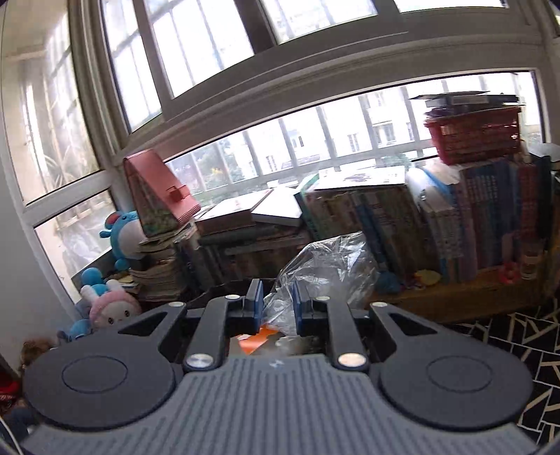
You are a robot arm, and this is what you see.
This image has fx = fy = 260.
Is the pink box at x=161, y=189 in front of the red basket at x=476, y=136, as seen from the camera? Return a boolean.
false
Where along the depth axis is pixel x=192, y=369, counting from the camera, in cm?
roughly 5.3 cm
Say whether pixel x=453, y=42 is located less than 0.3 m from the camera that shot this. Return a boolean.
false
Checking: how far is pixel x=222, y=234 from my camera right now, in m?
roughly 0.593 m
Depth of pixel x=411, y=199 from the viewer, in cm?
roughly 45.4 cm
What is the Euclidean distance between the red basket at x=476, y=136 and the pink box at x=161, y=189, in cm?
roughly 75.1 cm
